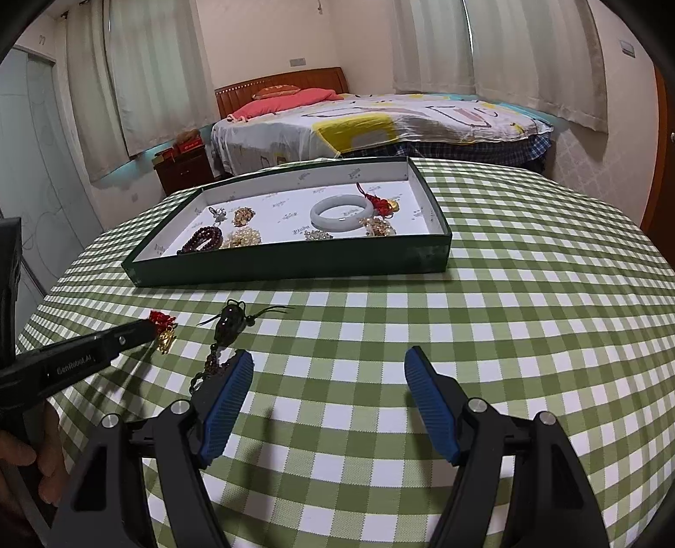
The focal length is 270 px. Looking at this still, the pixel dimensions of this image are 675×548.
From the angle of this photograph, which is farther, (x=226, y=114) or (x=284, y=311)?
(x=226, y=114)

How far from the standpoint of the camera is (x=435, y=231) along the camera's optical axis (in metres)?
0.218

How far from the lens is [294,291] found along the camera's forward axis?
0.671 ft

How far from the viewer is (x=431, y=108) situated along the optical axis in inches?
32.29

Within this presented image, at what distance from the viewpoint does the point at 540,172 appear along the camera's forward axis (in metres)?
1.129

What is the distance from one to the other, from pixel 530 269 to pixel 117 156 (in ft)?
8.807

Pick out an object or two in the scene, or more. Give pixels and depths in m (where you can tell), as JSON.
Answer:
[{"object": "gold pendant", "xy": [166, 338], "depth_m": 0.172}, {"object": "tassel", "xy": [215, 366]}]

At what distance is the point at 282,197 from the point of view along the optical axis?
1.175 ft

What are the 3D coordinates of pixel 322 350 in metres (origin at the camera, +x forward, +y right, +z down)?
(0.158, -0.009, 0.047)

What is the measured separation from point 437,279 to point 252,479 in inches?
7.13

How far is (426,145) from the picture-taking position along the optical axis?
2.172ft

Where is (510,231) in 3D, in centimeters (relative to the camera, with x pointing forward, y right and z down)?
(23.2, 18.1, -4.6)

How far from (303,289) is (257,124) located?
2.986 feet

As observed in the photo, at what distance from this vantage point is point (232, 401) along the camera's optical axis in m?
0.083

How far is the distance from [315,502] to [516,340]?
0.149 meters

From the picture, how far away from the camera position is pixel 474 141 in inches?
29.18

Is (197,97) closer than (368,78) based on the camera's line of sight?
Yes

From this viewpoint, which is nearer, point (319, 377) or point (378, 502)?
point (378, 502)
